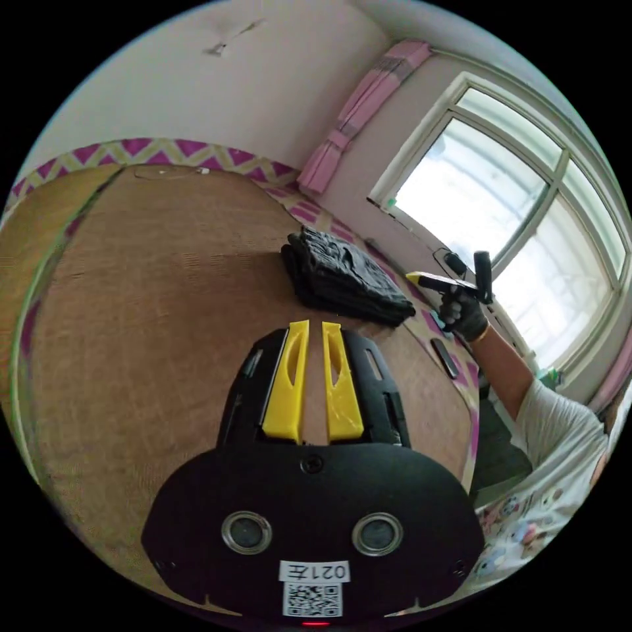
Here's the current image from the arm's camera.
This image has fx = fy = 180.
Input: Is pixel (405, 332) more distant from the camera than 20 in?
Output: Yes.
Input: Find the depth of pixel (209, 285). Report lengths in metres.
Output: About 0.36 m.
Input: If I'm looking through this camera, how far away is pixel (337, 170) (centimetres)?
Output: About 143 cm.
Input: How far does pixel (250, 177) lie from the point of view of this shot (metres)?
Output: About 1.31 m.
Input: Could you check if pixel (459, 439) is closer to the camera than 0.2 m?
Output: No.
